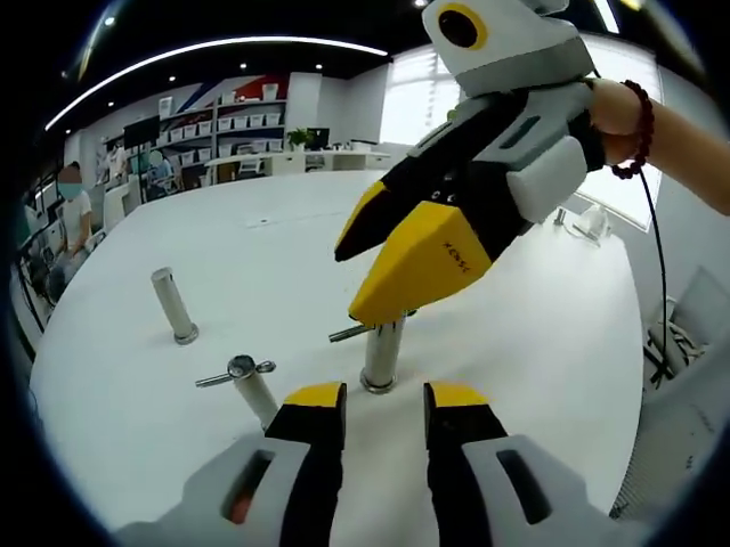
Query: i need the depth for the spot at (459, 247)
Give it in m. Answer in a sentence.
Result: The spot at (459, 247) lies at roughly 0.071 m from the camera.
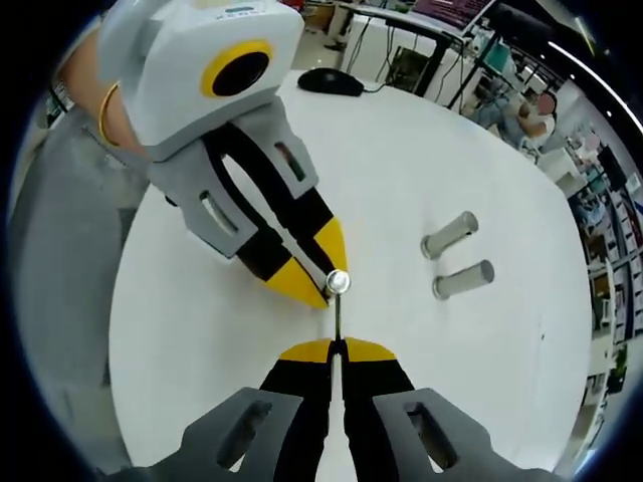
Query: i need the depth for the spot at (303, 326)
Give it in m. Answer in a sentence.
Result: The spot at (303, 326) lies at roughly 0.158 m from the camera.
